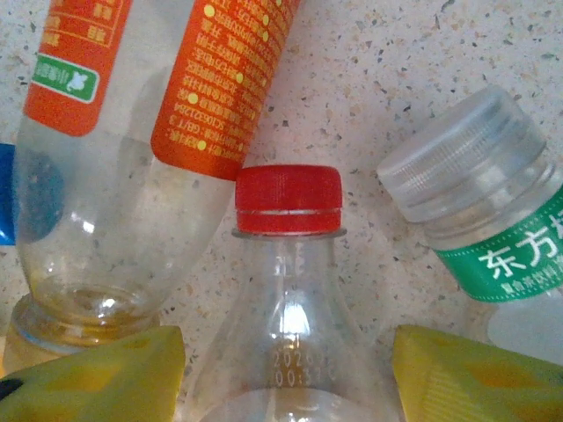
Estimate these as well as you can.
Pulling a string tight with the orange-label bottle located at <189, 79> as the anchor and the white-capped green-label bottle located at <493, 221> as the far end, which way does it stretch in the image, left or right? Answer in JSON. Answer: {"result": "right"}
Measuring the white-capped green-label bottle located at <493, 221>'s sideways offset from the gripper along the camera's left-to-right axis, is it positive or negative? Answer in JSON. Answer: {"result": "positive"}
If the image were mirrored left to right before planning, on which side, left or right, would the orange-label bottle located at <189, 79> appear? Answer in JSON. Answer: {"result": "right"}
